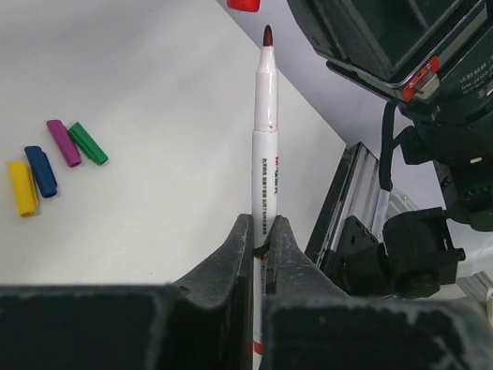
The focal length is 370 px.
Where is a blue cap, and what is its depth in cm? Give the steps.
Location: (44, 177)
Opposite edges: (33, 146), (51, 196)
Size in the image = sqrt((51 - 33)^2 + (196 - 146)^2) = 53 px
Actual size ≈ 4.3 cm
Depth = focal length * actual size / size in the image = 370 * 4.3 / 53 = 30.0 cm
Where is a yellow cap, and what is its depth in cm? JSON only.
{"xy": [23, 186], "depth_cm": 26.9}
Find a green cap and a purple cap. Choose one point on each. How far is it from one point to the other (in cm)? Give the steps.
Green cap: at (80, 135), depth ≈ 31.6 cm
Purple cap: at (59, 132), depth ≈ 30.5 cm
Gap across the image ≈ 1.1 cm
Depth gap = 31.6 - 30.5 = 1.1 cm
Straight-line distance = sqrt(gap across the image^2 + depth gap^2) = sqrt(1.1^2 + 1.1^2) = 1.6 cm
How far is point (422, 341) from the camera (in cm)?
3.2
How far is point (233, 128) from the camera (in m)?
0.470
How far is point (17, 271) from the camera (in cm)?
25.0
